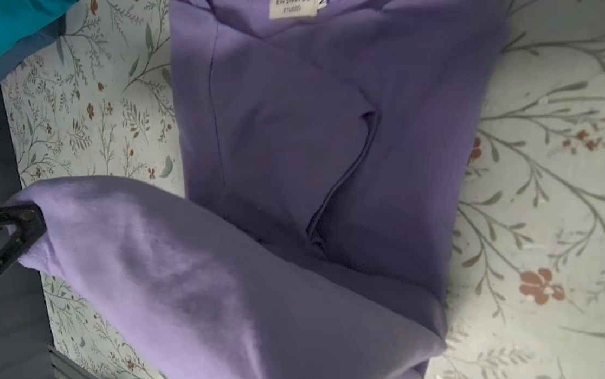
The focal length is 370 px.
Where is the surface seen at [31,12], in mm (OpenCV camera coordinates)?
(-281, -170, 383)

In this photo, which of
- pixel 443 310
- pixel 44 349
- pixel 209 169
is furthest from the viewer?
pixel 44 349

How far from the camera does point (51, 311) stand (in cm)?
61.8

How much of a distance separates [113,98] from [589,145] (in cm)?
40.8

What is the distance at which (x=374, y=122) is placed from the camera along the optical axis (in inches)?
8.70

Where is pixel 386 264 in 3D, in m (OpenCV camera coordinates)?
(0.052, 0.044, 0.227)

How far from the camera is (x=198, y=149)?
305 millimetres

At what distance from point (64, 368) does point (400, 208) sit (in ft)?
2.34

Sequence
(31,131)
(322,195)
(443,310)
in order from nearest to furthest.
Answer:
(443,310) < (322,195) < (31,131)

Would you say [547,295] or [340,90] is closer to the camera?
[547,295]

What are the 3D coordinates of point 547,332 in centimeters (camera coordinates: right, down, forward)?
(12.6, 7.0, 18.8)

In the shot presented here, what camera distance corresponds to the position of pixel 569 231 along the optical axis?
17.9cm

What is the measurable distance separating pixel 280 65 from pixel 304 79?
0.02m

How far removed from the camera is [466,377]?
0.702 ft

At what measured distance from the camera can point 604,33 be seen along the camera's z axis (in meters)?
0.17

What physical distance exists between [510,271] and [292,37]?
18.7cm

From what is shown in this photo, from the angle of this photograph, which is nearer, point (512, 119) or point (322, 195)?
point (512, 119)

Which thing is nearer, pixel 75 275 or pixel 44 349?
pixel 75 275

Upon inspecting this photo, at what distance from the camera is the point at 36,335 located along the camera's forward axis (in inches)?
25.80

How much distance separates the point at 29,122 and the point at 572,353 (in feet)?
2.21

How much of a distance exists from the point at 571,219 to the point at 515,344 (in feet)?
0.23

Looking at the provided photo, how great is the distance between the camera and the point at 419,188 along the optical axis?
0.21m

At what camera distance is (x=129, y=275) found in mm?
162
